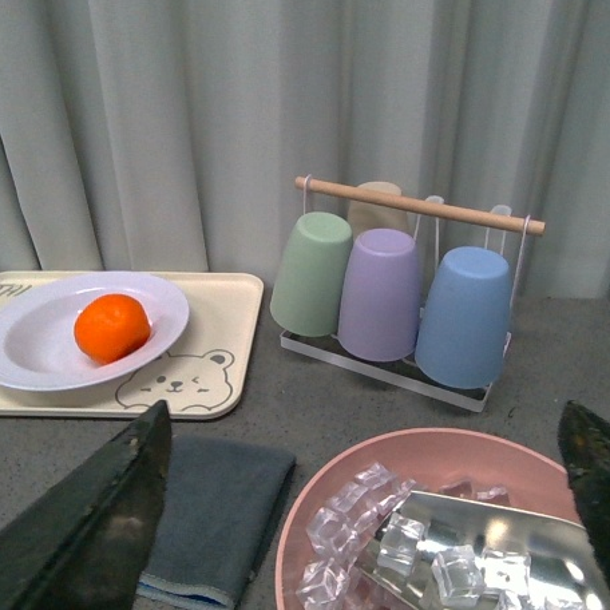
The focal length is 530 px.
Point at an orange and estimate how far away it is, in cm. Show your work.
Location: (113, 325)
Edges: (78, 343), (144, 310)
Span in pixels = sqrt((144 - 78)^2 + (343 - 310)^2) = 74 px
Physical span: about 7.4 cm
Depth = focal length * physical span / span in pixels = 530 * 7.4 / 74 = 53.0 cm
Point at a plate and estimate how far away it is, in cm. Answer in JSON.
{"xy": [23, 349], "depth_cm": 58.0}
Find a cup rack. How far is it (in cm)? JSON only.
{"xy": [404, 375], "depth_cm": 53.7}
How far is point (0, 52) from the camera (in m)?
0.558
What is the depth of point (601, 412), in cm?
51.7
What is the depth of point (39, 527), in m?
0.067
